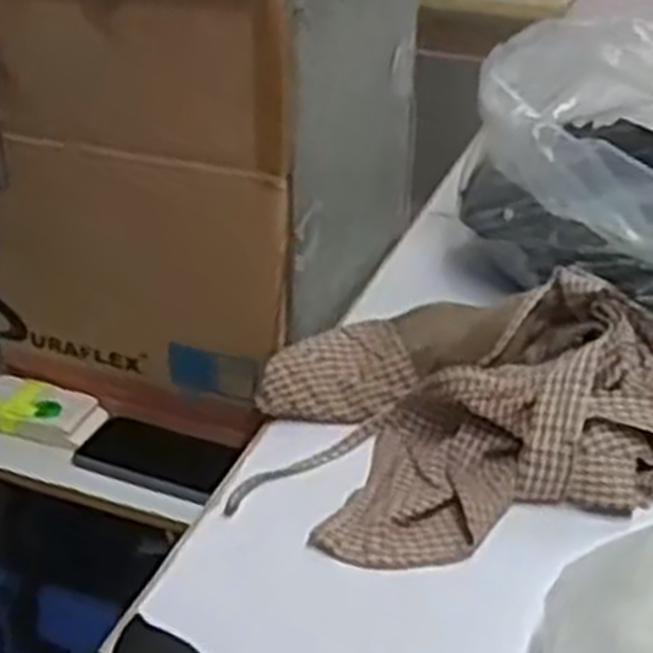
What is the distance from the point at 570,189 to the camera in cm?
96.5

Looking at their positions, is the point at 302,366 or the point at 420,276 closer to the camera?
the point at 302,366

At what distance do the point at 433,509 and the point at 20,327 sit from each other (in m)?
0.440

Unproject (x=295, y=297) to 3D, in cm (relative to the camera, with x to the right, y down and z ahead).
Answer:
(-2.6, -2.5, 90.8)

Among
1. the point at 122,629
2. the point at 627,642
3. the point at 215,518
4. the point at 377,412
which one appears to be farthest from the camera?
the point at 377,412

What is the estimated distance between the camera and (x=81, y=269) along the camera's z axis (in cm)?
95.1

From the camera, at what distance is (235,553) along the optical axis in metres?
0.746

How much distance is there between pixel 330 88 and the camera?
34.64 inches

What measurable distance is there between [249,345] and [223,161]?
16.2 centimetres

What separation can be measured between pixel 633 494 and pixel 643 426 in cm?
5.8

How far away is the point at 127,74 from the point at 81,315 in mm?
236

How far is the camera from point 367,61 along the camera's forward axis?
0.964 m

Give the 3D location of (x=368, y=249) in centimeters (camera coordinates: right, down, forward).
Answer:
(4.3, -7.8, 109.9)

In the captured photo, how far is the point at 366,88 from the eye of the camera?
3.198 feet

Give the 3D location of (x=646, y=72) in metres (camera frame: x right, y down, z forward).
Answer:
(0.333, -0.265, 1.134)

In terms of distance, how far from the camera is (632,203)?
938 mm

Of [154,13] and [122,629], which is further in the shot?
[154,13]

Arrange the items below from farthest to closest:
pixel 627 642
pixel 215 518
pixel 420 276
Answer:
pixel 420 276 > pixel 215 518 > pixel 627 642

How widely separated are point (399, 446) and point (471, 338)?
0.111 m

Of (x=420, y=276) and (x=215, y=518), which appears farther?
(x=420, y=276)

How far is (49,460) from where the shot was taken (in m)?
0.975

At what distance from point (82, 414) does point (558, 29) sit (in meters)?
0.614

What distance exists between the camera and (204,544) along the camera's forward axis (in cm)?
75.0
